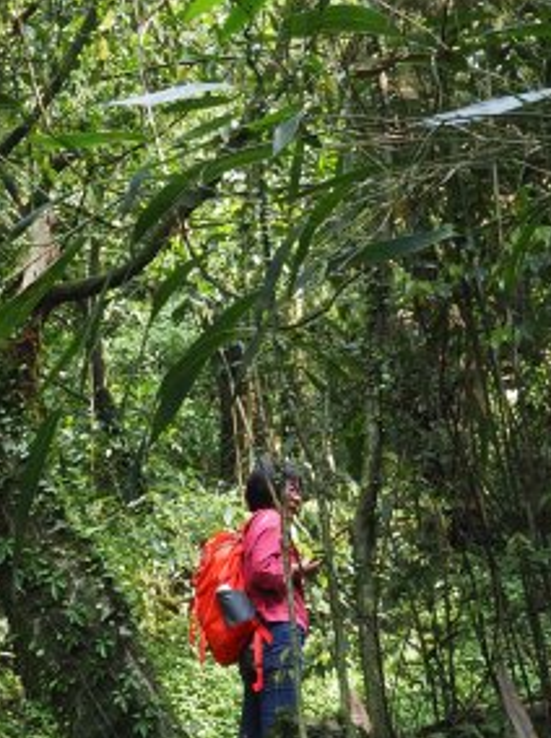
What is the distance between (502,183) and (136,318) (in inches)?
314

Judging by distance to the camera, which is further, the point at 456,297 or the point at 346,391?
the point at 346,391

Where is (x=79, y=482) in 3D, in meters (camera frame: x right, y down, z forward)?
(-0.64, 0.37, 4.43)

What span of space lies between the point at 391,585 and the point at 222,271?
2.15m

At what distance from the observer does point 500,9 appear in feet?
9.45

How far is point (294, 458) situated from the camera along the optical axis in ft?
15.3

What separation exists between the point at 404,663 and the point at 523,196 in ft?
6.79

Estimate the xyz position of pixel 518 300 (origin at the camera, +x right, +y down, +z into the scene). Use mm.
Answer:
(560, -157, 3137)

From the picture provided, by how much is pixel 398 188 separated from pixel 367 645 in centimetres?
214

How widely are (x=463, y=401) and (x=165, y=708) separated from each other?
1.14m

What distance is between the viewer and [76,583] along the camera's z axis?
362cm

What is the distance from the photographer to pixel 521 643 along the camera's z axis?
339 centimetres

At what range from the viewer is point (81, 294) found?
255 inches

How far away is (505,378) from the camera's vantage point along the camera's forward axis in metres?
3.54

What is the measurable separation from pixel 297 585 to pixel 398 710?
627 mm

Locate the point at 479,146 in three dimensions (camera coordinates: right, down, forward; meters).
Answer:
(0.30, -0.33, 2.05)

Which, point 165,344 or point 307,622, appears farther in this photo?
point 165,344

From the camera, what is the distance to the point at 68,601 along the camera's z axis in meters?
3.58

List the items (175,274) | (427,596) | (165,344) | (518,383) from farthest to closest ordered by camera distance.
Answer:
1. (165,344)
2. (427,596)
3. (518,383)
4. (175,274)

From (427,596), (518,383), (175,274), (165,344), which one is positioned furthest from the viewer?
(165,344)

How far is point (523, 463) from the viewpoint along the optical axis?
3.24 metres

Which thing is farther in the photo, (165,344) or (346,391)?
(165,344)

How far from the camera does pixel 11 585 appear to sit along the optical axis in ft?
11.9
